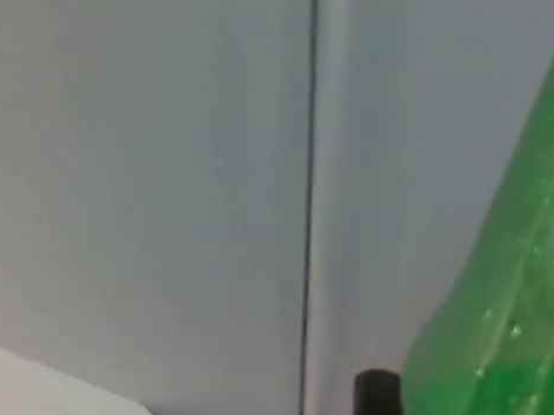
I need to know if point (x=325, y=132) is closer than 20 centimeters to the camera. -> No.
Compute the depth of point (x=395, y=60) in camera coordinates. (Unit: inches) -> Around 13.1 inches.
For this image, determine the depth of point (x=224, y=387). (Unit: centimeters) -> Around 52.1 centimeters.
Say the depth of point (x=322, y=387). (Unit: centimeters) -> Roughly 47.2 centimeters.
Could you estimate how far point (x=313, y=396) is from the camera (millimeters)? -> Point (x=313, y=396) sits about 482 millimeters away.
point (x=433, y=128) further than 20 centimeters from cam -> Yes.
